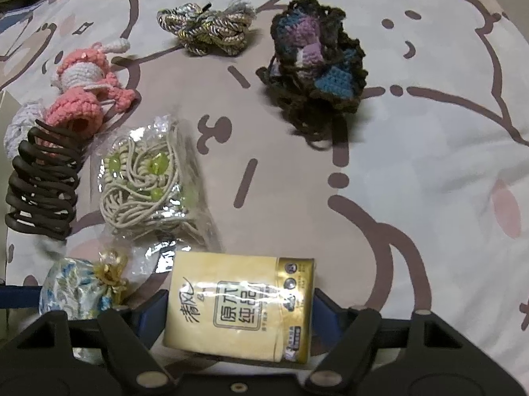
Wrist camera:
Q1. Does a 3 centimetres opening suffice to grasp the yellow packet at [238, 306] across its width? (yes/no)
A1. No.

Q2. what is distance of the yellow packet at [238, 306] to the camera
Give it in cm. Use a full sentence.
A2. The estimated depth of the yellow packet at [238, 306] from the camera is 13.1 centimetres.

